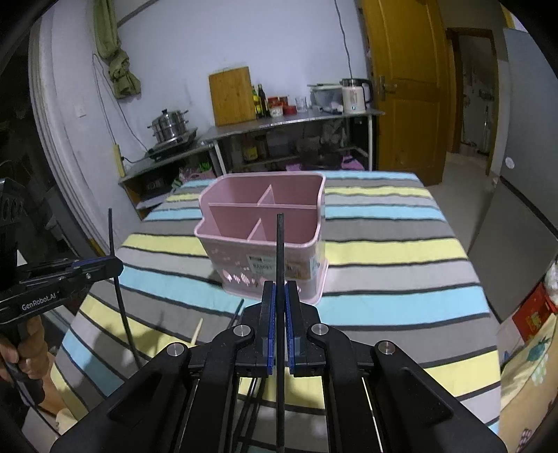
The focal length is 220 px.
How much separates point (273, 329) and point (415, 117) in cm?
182.3

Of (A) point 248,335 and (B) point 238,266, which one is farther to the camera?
(B) point 238,266

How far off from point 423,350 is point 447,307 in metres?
0.069

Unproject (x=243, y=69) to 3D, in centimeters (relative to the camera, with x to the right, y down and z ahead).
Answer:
(-24.3, -118.4, 120.0)

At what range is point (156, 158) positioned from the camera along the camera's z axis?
1.180 m

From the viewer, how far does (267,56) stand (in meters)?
1.186

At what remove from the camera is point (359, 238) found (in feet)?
1.098

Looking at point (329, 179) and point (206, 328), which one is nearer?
point (206, 328)

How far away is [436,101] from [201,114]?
1906 millimetres

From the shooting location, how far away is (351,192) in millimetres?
455

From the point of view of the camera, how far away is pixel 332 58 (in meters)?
1.209

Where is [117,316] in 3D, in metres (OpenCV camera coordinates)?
(-0.287, 0.149, 0.285)

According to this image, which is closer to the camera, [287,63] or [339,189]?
[339,189]

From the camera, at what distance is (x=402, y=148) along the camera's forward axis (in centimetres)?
138.4

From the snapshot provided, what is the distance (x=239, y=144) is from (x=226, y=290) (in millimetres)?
1397

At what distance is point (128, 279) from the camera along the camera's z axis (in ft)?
1.157

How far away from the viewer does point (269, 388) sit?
0.189 meters

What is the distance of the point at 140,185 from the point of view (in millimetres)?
1321

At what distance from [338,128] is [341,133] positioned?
5.4 cm

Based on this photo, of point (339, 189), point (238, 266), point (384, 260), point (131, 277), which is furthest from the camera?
point (339, 189)

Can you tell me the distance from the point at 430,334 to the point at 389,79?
5.180ft

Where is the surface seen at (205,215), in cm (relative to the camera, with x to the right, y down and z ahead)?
(-9.1, -2.4, 26.3)

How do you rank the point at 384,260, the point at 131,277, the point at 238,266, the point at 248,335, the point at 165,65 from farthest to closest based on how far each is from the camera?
1. the point at 165,65
2. the point at 131,277
3. the point at 384,260
4. the point at 238,266
5. the point at 248,335
